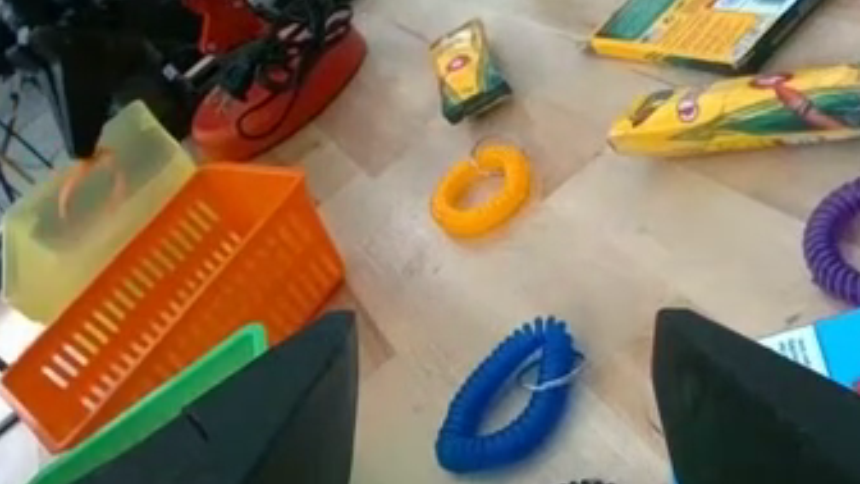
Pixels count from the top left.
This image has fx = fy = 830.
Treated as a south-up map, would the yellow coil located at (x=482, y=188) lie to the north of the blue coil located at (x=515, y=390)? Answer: no
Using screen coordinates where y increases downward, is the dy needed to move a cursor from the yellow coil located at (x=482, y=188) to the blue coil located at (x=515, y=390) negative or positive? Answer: positive
